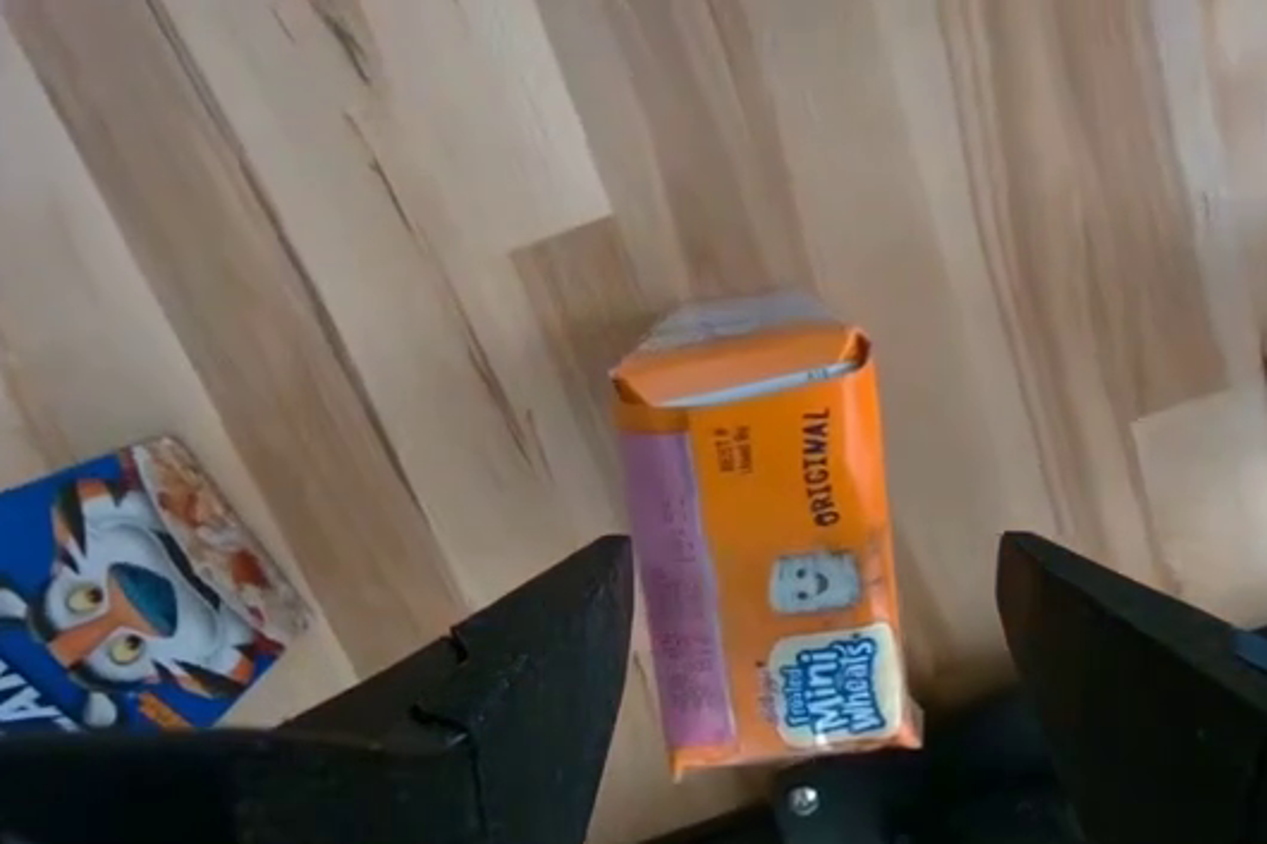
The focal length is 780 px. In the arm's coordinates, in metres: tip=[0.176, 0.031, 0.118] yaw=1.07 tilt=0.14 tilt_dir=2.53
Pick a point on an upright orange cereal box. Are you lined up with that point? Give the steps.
Upright orange cereal box: at (761, 563)
Spot straight below the gripper: (820, 540)
Gap right in the image ≈ -0.008 m
Gap up in the image ≈ -0.003 m
Image right, in the arm's axes = (cos(yaw), sin(yaw)) = (cos(1.07), sin(1.07)) = (0.480, 0.877)
Image up, in the arm's axes = (-sin(yaw), cos(yaw)) = (-0.877, 0.480)
Move = gap right * image right + gap up * image up = -0.008 * (0.480, 0.877) + (-0.003) * (-0.877, 0.480) = (-0.001, -0.008) m
New position = tip + move = (0.176, 0.031) + (-0.001, -0.008) = (0.175, 0.023) m
Distance to move = sqrt((-0.001)^2 + (-0.008)^2) = 0.008 m
Lined up (within 0.02 m)? 0.008 < 0.02, so yes
